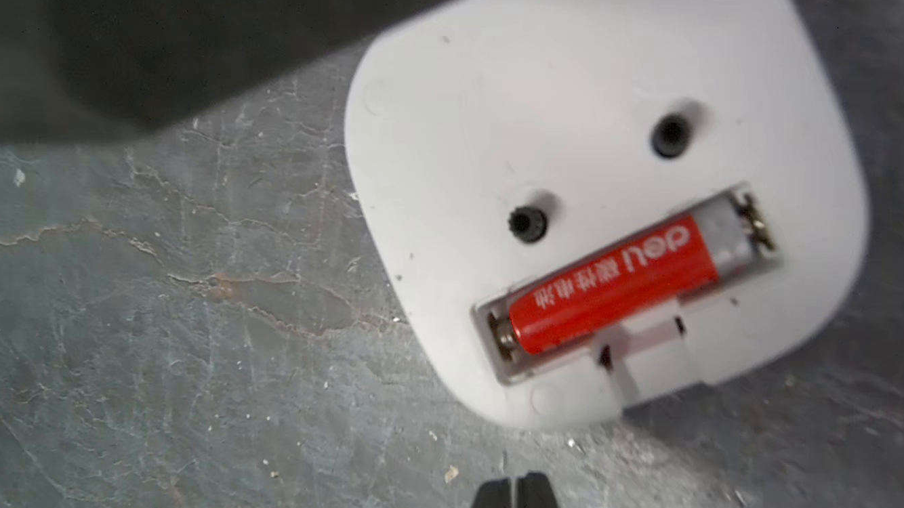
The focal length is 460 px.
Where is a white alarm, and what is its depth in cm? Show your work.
Location: (576, 145)
Edge pixels: (389, 280), (831, 84)
Span in the image = sqrt((831 - 389)^2 + (280 - 84)^2) = 484 px
True span ≈ 9.1 cm
Distance from the camera = focal length * true span / span in the image = 460 * 9.1 / 484 = 8.6 cm
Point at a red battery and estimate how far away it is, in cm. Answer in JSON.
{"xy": [613, 284], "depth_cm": 8.9}
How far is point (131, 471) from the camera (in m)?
0.196
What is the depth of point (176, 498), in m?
0.189
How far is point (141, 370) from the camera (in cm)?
18.8
